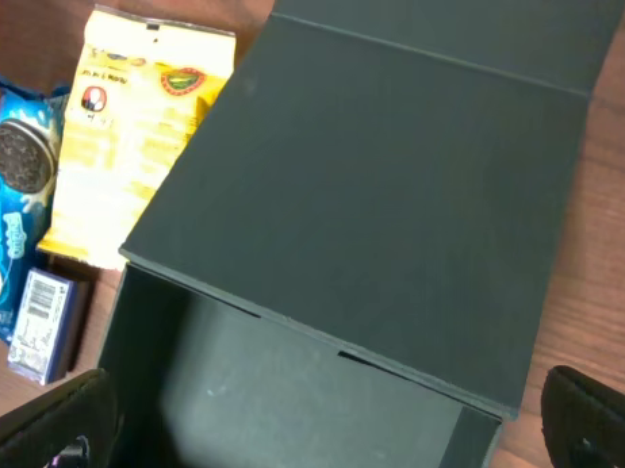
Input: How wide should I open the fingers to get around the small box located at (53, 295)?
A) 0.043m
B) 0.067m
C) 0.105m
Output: A
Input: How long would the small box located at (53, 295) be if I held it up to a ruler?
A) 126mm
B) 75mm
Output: B
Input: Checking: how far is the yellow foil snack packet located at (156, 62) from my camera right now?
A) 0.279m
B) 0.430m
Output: A
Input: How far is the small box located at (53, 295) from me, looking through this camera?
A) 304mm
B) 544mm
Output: A
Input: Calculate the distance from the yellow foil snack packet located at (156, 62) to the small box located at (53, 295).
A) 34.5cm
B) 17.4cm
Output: B
